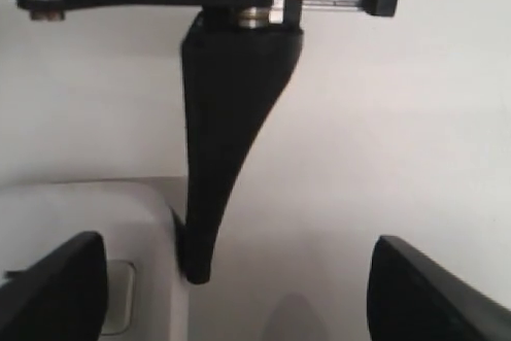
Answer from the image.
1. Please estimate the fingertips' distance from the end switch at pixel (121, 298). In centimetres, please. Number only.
3.1
